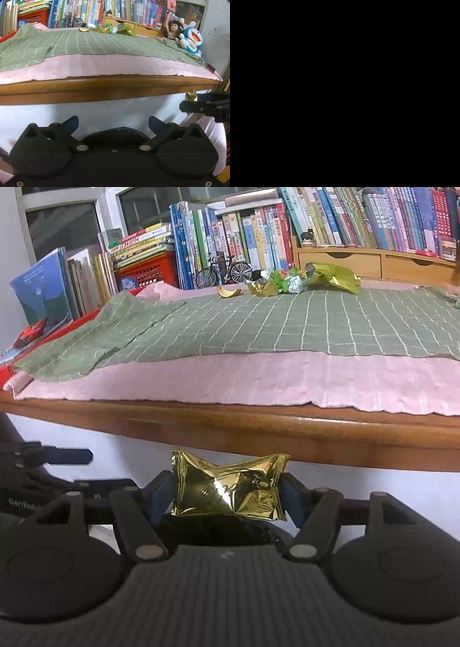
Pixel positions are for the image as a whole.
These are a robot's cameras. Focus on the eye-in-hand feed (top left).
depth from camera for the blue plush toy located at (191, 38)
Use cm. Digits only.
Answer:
53.8
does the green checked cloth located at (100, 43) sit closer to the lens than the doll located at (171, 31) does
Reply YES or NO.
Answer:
YES
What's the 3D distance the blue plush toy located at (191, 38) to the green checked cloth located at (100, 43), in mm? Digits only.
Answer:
660
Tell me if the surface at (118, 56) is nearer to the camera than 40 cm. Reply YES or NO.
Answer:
YES
